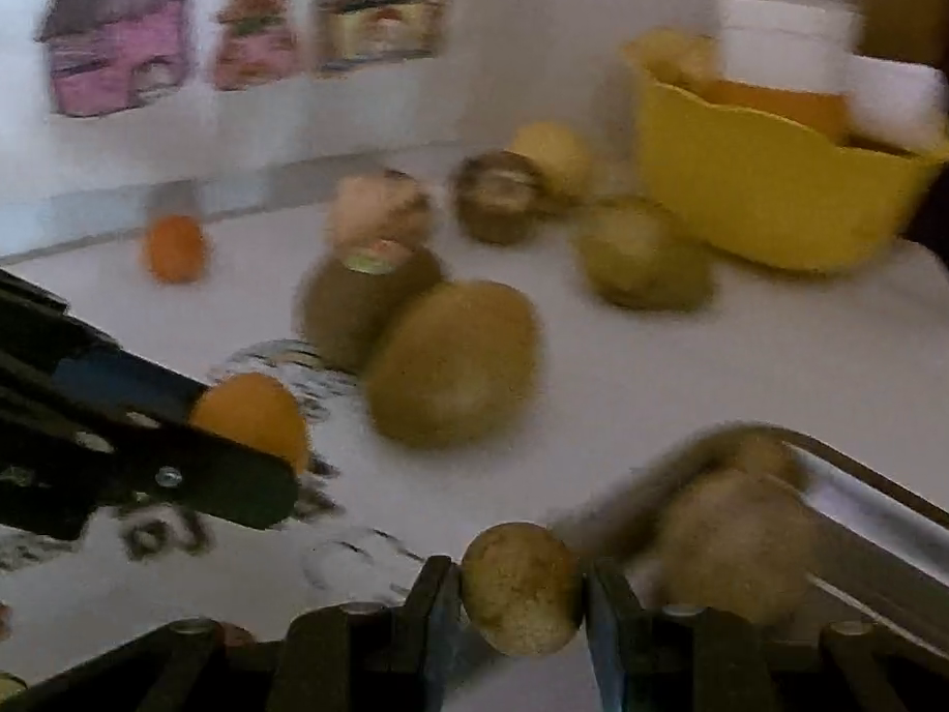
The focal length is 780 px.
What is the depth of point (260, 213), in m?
0.406
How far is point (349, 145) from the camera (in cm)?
40.8
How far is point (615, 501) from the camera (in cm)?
25.6
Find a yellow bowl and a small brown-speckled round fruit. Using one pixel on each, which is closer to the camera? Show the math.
Yellow bowl: at (758, 185), depth ≈ 37.4 cm
Small brown-speckled round fruit: at (522, 577), depth ≈ 14.3 cm
Compare the depths: 14.3 < 37.4
Closer to the camera: small brown-speckled round fruit
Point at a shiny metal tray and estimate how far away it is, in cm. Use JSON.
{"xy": [901, 564], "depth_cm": 25.1}
